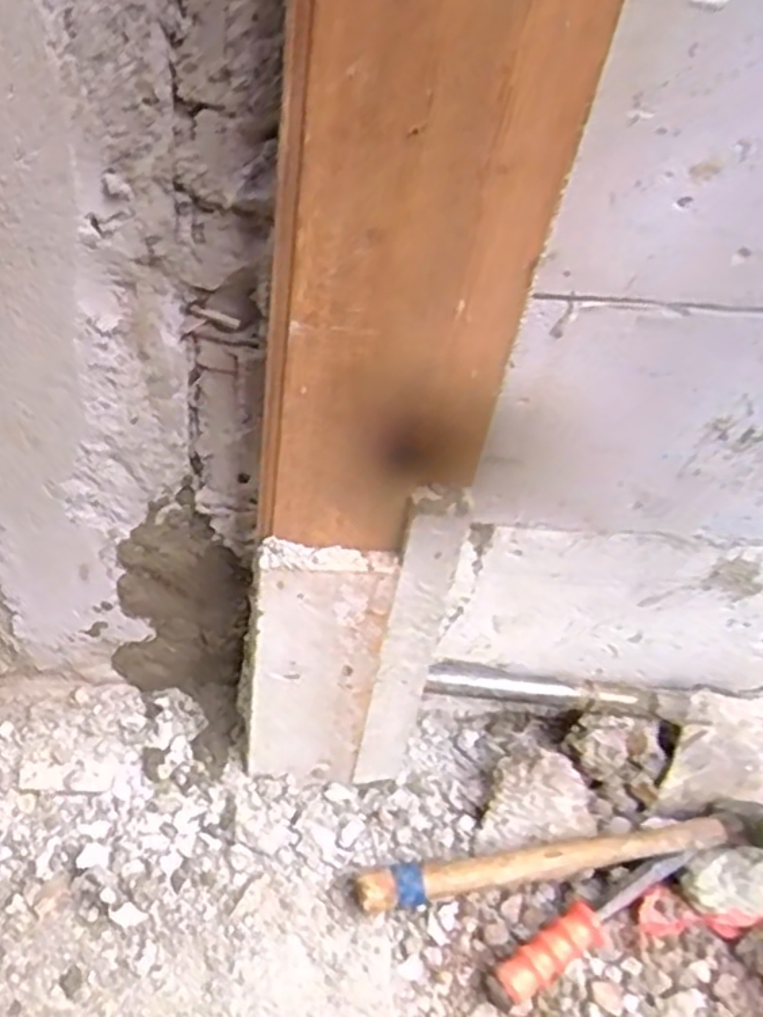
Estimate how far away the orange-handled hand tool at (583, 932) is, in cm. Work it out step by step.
Edge pixels: (503, 1009), (687, 851)
Physical size across the view ≈ 18.8 cm
Size in pixels = √((687 - 503)² + (1009 - 851)²) = 243 px
Focal length ≈ 850 px
Distance from the camera = focal length · physical size / size in pixels = 850 · 18.8 / 243 = 65.8 cm
